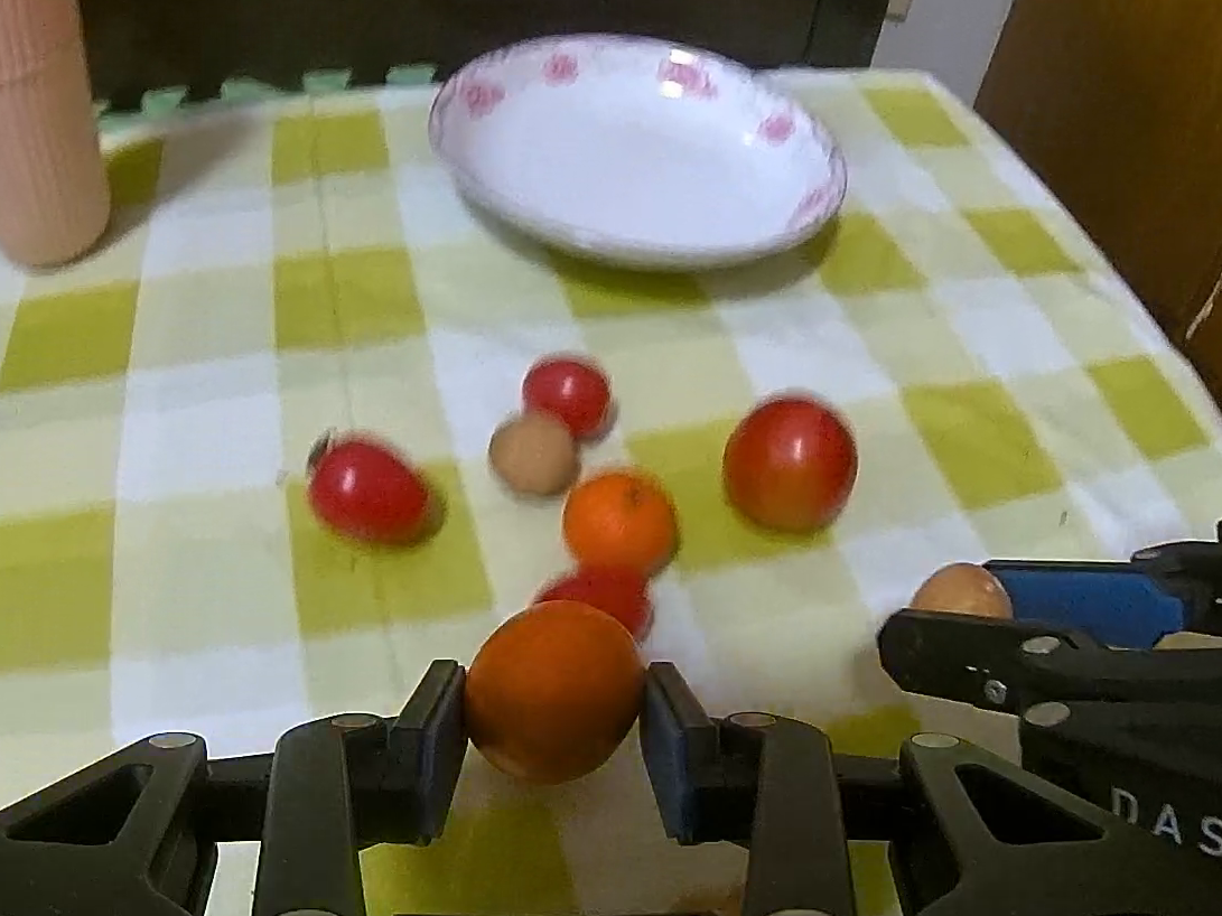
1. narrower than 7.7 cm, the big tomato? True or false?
True.
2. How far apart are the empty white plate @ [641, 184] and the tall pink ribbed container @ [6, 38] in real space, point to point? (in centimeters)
27.4 cm.
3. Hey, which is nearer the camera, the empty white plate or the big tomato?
The big tomato.
